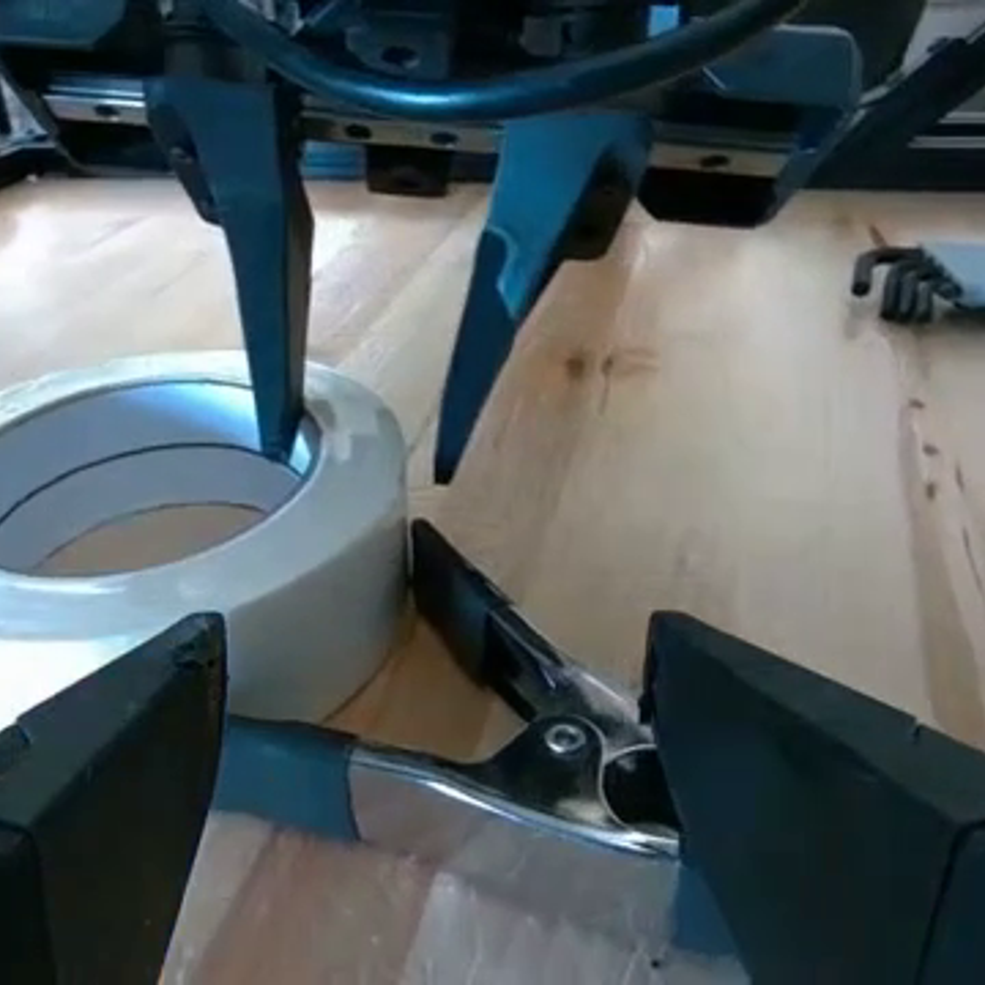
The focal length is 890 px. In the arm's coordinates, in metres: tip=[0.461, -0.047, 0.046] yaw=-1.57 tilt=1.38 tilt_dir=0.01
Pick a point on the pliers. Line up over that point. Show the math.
Pliers: at (537, 753)
Where the gripper would land: (455, 917)
Offset right in the image ≈ 0.014 m
Offset up in the image ≈ 0.012 m
Image right, in the arm's axes = (cos(yaw), sin(yaw)) = (cos(-1.57), sin(-1.57)) = (0.001, -1.000)
Image up, in the arm's axes = (-sin(yaw), cos(yaw)) = (1.000, 0.001)
Move = offset right × image right + offset up × image up = 0.014 × (0.001, -1.000) + 0.012 × (1.000, 0.001) = (0.012, -0.014) m
Goal = tip + move = (0.461, -0.047) + (0.012, -0.014) = (0.473, -0.061) m
Length of the move = √(0.012² + (-0.014)²) = 0.018 m
Lined up to begin with (within 0.02 m)? 0.018 < 0.02, so yes
